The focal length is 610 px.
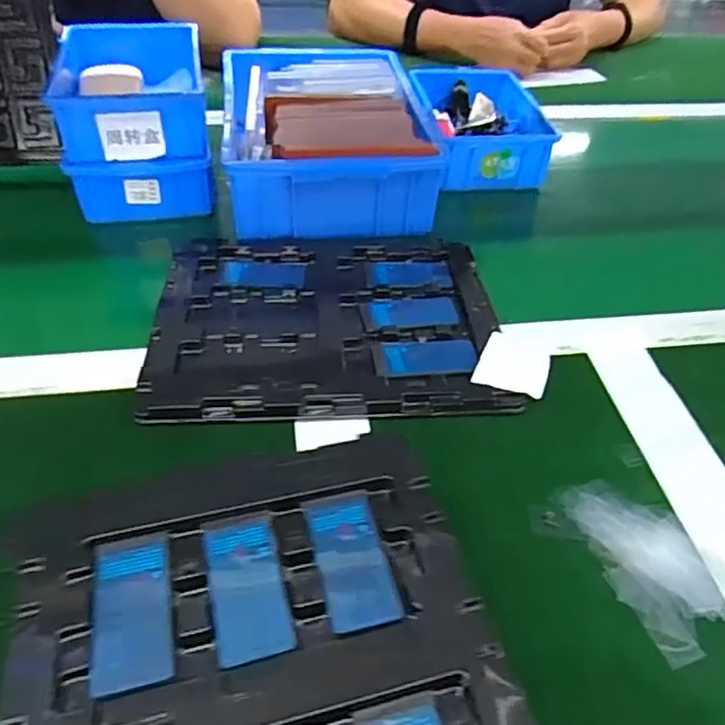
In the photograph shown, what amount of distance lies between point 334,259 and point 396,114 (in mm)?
189

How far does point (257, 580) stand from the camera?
31.0cm

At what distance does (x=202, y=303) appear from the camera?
507 mm

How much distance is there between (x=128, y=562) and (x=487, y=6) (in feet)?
3.58

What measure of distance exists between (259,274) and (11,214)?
475 mm

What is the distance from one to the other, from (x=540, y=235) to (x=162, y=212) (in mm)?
765

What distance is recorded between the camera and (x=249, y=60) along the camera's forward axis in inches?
28.01

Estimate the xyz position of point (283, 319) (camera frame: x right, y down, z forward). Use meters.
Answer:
(-0.065, -0.035, 0.501)

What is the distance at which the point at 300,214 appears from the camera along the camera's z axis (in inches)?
22.35

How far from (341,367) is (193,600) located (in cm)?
20.5

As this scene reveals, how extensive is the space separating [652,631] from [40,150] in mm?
733

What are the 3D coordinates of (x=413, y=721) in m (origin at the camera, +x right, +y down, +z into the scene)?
(0.022, 0.156, 0.267)

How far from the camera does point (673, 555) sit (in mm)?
369

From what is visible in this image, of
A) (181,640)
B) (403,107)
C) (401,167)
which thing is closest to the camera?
(181,640)

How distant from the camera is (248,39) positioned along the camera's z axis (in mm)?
857

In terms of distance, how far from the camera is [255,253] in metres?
0.57

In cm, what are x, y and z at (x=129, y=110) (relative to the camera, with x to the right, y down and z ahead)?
(-20.4, -22.0, 53.6)

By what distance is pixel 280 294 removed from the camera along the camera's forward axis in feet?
1.72

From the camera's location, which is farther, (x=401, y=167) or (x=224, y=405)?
(x=401, y=167)

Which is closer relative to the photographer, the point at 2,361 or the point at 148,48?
the point at 2,361

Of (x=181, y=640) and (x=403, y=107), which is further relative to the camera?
(x=403, y=107)

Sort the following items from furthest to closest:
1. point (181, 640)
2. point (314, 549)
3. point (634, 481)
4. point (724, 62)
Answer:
point (724, 62) → point (634, 481) → point (314, 549) → point (181, 640)

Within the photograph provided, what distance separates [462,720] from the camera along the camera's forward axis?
27.3 cm
